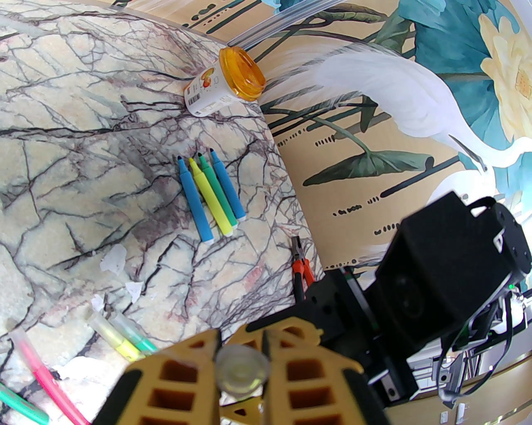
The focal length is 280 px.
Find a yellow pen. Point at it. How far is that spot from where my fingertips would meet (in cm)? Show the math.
Where the fingertips would meet: at (227, 331), depth ≈ 9.2 cm
Yellow pen: at (208, 194), depth ≈ 37.9 cm
Forward = object depth − fingertip depth = 37.9 − 9.2 = 28.7 cm
Right of the fingertips ≈ -4.1 cm
Down from the fingertips ≈ -5.9 cm
Distance = √(forward² + right² + down²) = √(28.7² + (-4.1)² + (-5.9)²) = 29.6 cm
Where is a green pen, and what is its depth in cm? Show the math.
Pixel: (208, 170)
Edge pixels: (199, 153), (236, 225)
Apparent span = √((236 − 199)² + (225 − 153)²) = 81 px
Actual span ≈ 11.7 cm
Depth = focal length × actual span / apparent span = 280 × 11.7 / 81 = 40.4 cm
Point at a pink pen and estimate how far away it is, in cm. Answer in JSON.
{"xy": [52, 388], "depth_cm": 13.4}
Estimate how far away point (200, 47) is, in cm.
51.3
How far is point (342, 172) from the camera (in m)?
0.680
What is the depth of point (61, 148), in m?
0.225
